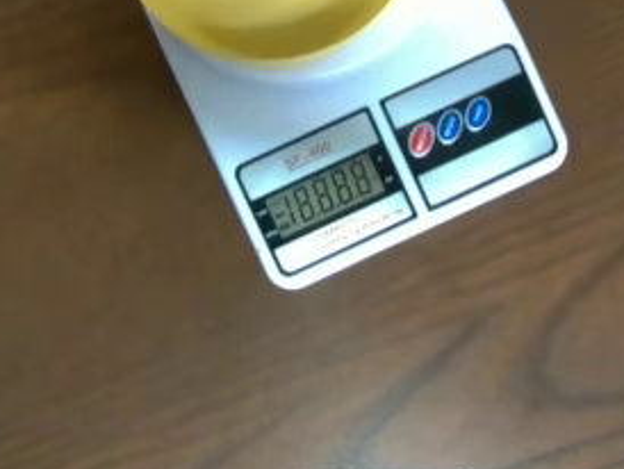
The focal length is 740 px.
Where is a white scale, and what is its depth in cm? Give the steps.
Position in the image: (374, 140)
Edges: (207, 145), (501, 0)
Span in the image = √((501 - 207)² + (145 - 0)²) = 328 px
Physical span ≈ 15.1 cm
Distance = focal length · physical span / span in the image = 740 · 15.1 / 328 = 34.1 cm
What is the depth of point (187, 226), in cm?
35.5
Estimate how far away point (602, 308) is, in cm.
34.8
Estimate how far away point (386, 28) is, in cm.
32.7
